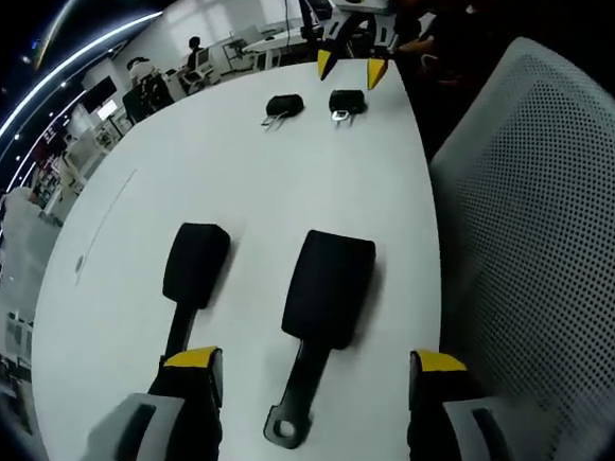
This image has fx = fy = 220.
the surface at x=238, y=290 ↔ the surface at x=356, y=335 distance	103 millimetres
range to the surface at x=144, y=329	173 millimetres
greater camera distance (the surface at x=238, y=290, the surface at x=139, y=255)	the surface at x=139, y=255
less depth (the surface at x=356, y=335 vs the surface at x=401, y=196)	the surface at x=356, y=335
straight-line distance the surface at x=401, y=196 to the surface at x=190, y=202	242 millimetres
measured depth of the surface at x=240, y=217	221 millimetres
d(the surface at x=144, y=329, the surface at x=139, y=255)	99 millimetres
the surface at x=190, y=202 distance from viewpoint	253 millimetres
